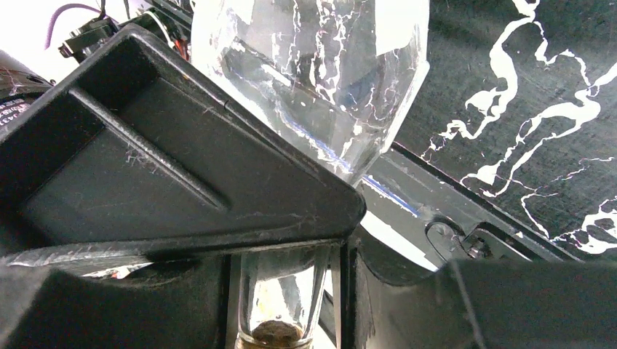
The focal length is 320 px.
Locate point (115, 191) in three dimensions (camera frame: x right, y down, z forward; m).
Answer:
(-0.051, 0.004, 0.082)

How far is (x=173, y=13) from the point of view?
1.449 ft

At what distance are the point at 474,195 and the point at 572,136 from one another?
93 millimetres

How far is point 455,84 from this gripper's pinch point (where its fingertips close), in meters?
0.149

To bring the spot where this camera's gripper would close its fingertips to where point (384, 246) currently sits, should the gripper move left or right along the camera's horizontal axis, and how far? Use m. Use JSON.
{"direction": "right", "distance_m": 0.030}

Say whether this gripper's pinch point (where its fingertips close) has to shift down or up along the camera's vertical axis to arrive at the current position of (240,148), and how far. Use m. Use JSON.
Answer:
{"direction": "up", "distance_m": 0.026}

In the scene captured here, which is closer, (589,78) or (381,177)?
(589,78)

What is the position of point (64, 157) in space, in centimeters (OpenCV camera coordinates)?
(-6.5, -0.5, 8.3)

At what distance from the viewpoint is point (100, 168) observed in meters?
0.083

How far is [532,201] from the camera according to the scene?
0.226 meters

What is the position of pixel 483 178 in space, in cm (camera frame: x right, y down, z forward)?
(13.6, 0.1, 24.4)

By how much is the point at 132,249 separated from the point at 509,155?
0.233 m

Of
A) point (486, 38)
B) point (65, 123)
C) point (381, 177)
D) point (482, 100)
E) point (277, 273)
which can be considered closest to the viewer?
point (65, 123)

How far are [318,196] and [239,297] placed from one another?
0.155 ft

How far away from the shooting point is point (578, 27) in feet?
0.496

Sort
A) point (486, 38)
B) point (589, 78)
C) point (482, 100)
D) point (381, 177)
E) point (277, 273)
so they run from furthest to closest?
point (381, 177) → point (482, 100) → point (486, 38) → point (589, 78) → point (277, 273)

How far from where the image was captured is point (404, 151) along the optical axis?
290mm

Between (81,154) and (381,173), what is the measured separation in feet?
0.938

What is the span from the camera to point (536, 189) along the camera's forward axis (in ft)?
0.716

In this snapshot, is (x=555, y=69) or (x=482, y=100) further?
(x=482, y=100)

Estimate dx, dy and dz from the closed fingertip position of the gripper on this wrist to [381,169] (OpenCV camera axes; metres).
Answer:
(0.084, -0.027, 0.181)

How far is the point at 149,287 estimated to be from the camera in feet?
0.155

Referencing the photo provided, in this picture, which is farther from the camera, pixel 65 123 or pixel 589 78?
pixel 589 78

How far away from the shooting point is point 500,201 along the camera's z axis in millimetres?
247

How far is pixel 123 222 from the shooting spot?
3.16 inches
